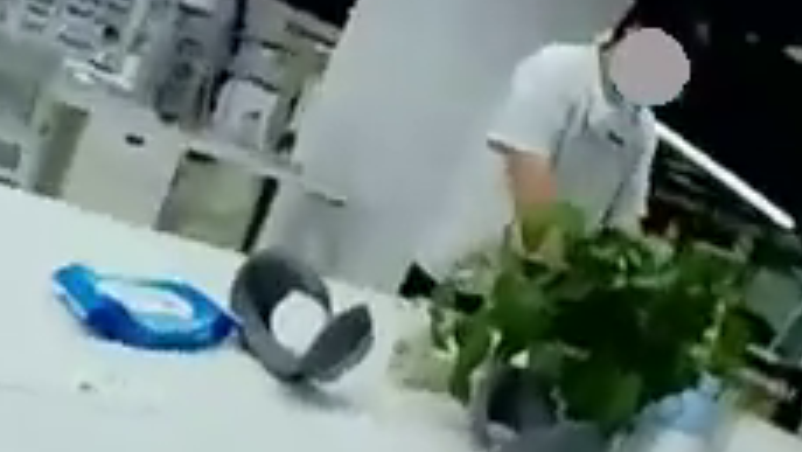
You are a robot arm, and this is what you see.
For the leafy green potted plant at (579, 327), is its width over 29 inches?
No
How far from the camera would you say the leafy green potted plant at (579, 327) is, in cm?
About 78.4 centimetres from the camera.
